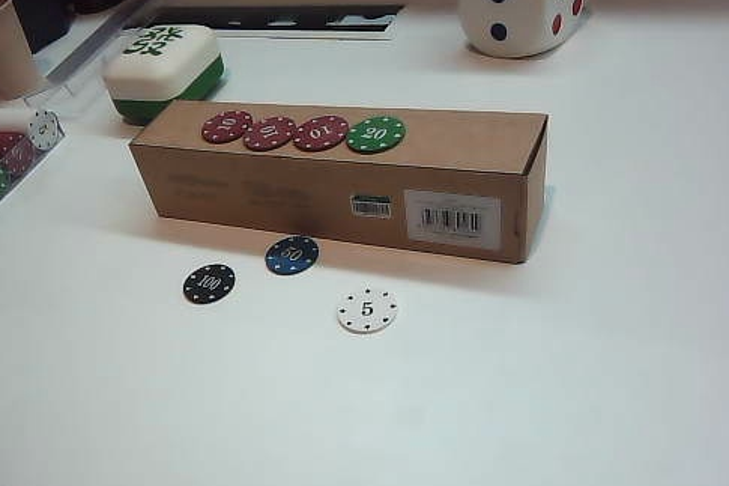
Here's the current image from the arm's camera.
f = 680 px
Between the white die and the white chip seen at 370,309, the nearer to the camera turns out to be the white chip.
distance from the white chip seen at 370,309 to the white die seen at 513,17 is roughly 313 millimetres
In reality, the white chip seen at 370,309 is 38 millimetres wide.
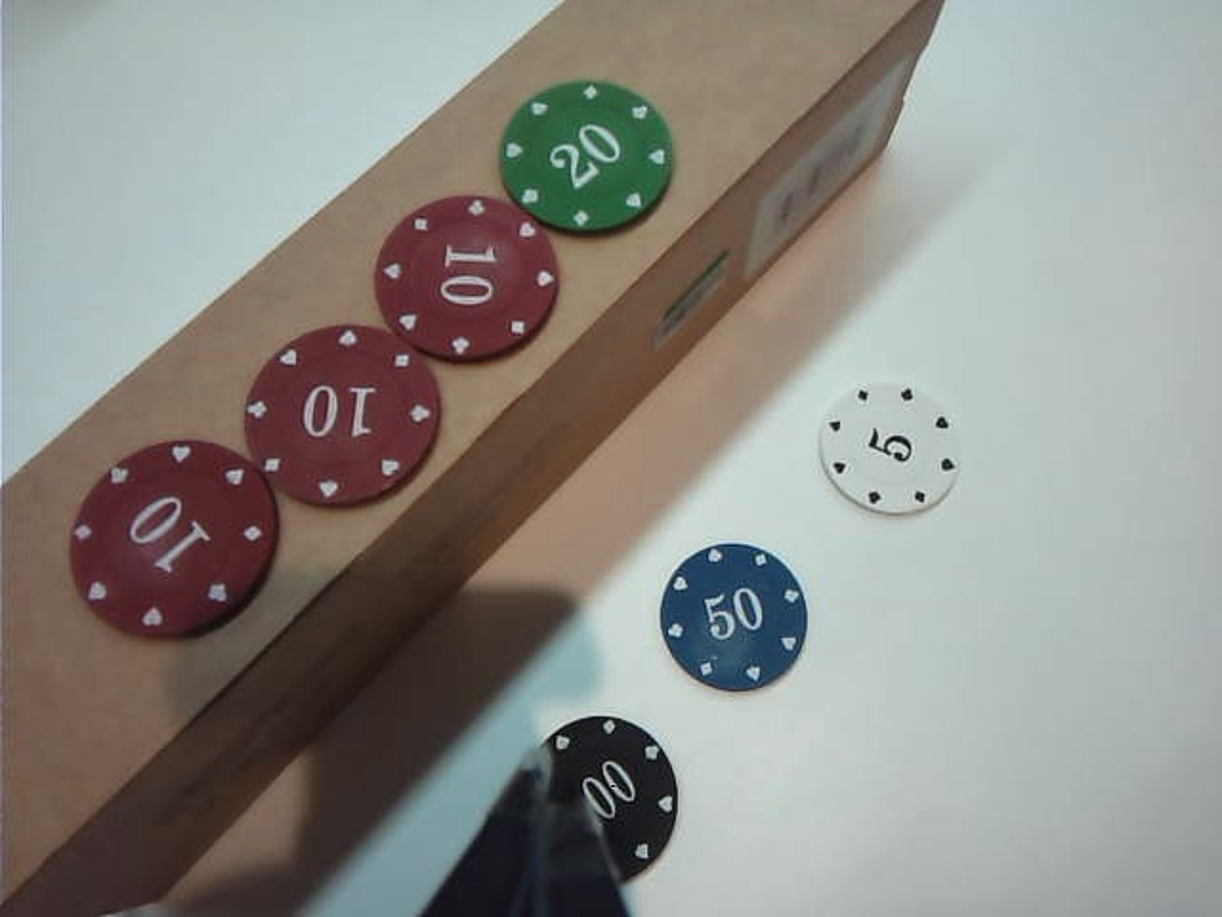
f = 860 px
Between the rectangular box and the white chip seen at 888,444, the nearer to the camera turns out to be the rectangular box.
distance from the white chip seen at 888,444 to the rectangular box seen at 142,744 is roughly 191 millimetres
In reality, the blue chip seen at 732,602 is 38 millimetres wide.
